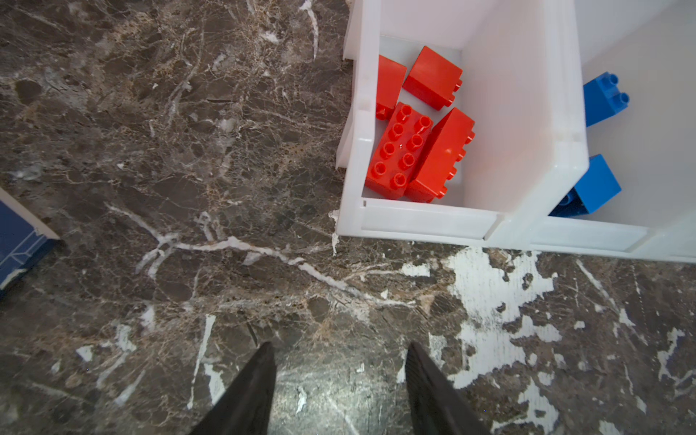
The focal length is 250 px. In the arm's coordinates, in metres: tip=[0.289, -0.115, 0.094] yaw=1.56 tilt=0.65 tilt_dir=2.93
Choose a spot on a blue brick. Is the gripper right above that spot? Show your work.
Blue brick: pixel (605, 100)
Spot straight below the gripper: (318, 312)
Offset right in the image ≈ 0.222 m
Offset up in the image ≈ 0.151 m
Image right, in the arm's axes = (cos(yaw), sin(yaw)) = (cos(1.56), sin(1.56)) = (0.011, 1.000)
Image up, in the arm's axes = (-sin(yaw), cos(yaw)) = (-1.000, 0.011)
Move = offset right * image right + offset up * image up = 0.222 * (0.011, 1.000) + 0.151 * (-1.000, 0.011) = (-0.149, 0.224) m
Target = tip + move = (0.289, -0.115) + (-0.149, 0.224) = (0.140, 0.109) m
Length of the move = sqrt((-0.149)^2 + 0.224^2) = 0.269 m
Lined up (within 0.02 m)? 0.269 >= 0.02, so no
